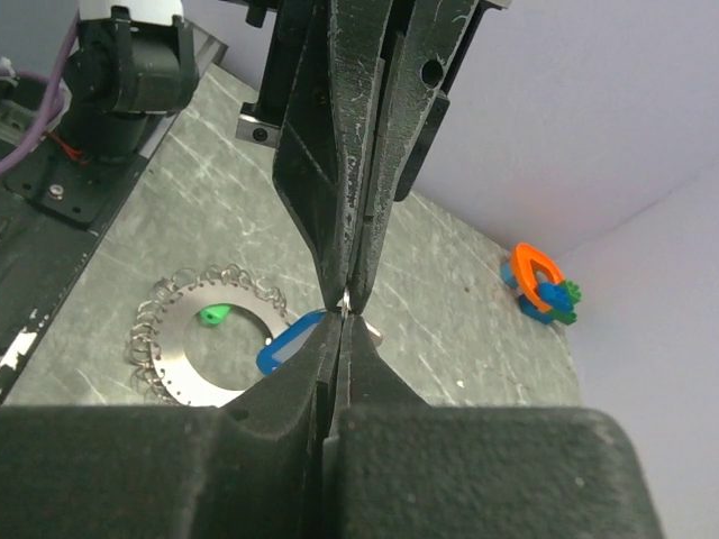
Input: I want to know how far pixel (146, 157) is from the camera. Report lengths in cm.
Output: 50.5 centimeters
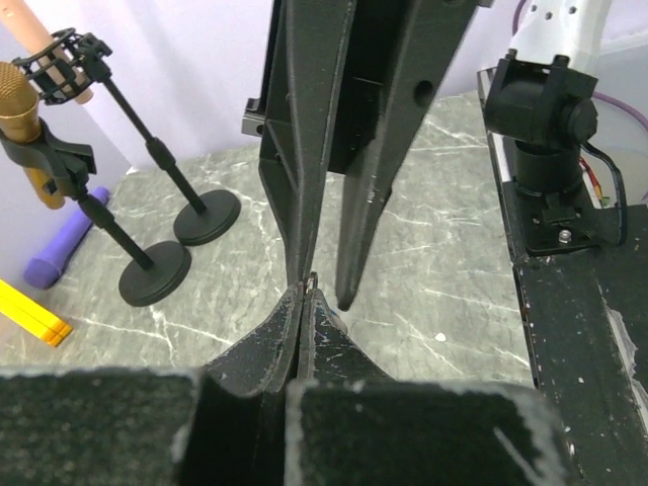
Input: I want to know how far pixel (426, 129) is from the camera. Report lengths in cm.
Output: 64.4 centimeters
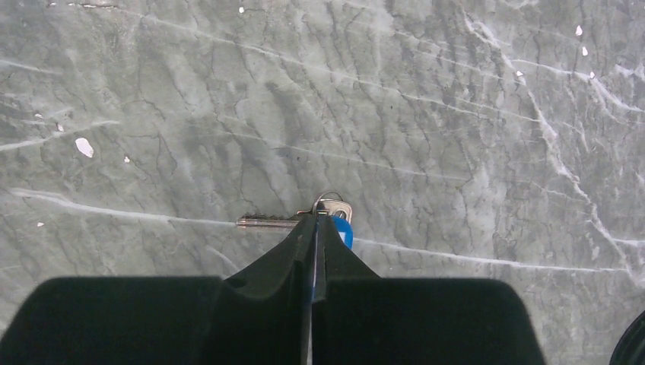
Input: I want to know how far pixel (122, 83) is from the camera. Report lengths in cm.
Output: 12.6 centimeters
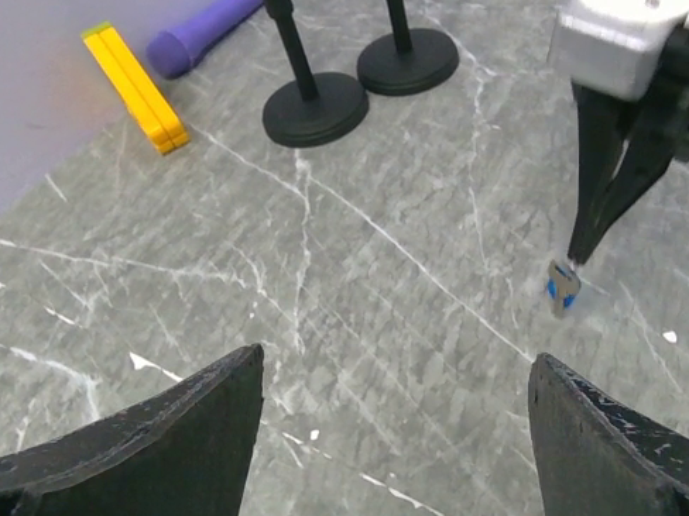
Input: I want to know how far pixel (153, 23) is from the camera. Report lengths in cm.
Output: 75.6 centimeters
